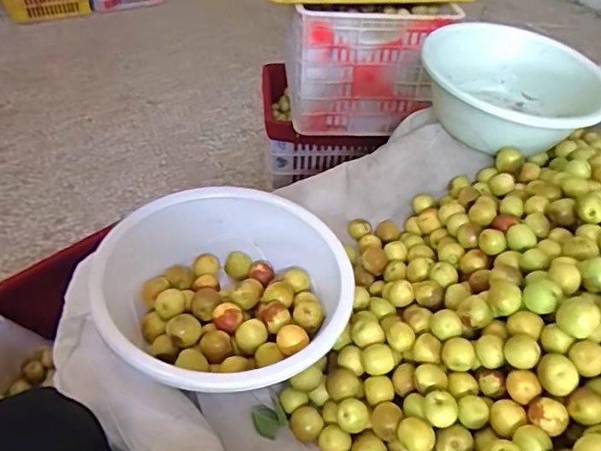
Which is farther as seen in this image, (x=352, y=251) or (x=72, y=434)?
(x=352, y=251)

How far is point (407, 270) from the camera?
2.229 feet

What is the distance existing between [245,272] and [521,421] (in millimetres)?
376

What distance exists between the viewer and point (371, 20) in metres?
1.04

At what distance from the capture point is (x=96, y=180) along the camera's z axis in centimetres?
147.3

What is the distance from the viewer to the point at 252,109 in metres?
1.85

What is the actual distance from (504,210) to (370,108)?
21.89 inches

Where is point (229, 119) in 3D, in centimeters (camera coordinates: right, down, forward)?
(-25.4, -38.3, 185.6)

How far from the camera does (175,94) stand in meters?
1.92

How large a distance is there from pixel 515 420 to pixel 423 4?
92.5 cm

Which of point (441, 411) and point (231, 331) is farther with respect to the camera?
point (231, 331)

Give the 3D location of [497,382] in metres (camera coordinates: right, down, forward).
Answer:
(0.201, 0.160, 0.525)

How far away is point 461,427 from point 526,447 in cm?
6.3

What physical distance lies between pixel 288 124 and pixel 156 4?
180.9cm

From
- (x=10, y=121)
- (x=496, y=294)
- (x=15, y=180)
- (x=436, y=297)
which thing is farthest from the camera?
(x=10, y=121)

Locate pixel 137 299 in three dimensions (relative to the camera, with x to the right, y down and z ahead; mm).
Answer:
(-202, 92, 647)

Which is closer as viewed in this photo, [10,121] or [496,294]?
[496,294]

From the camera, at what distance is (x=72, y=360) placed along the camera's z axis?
1.967 feet

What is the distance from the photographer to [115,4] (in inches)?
102.48

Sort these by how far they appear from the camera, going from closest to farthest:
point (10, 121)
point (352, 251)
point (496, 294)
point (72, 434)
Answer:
point (72, 434), point (496, 294), point (352, 251), point (10, 121)

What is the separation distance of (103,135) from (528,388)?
1.53 m

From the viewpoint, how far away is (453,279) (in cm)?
63.3

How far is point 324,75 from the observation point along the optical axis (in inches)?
43.94
